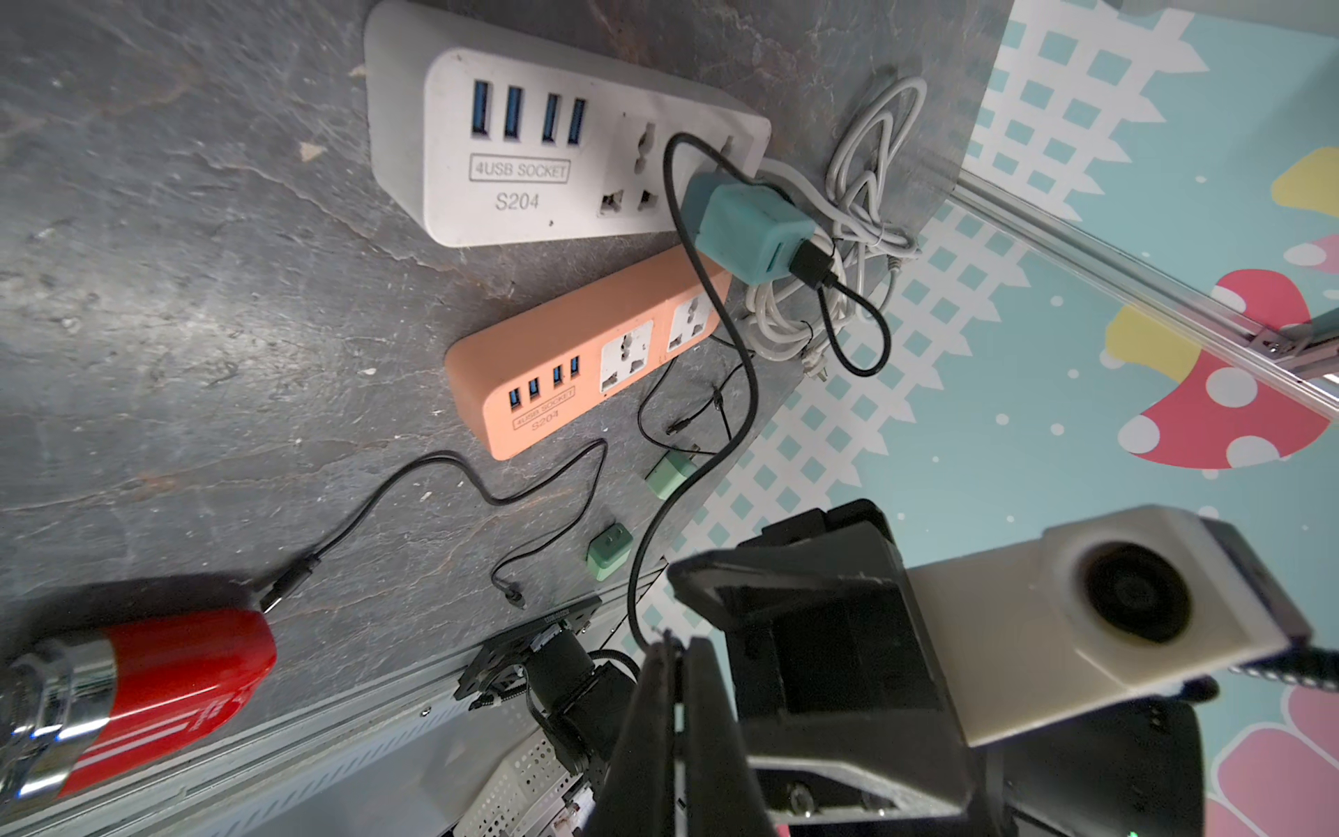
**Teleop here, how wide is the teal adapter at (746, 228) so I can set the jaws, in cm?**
5.2 cm

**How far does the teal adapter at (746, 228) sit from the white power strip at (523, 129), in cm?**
8.9 cm

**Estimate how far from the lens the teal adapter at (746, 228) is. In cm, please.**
18.4 cm

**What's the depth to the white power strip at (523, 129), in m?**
0.132 m

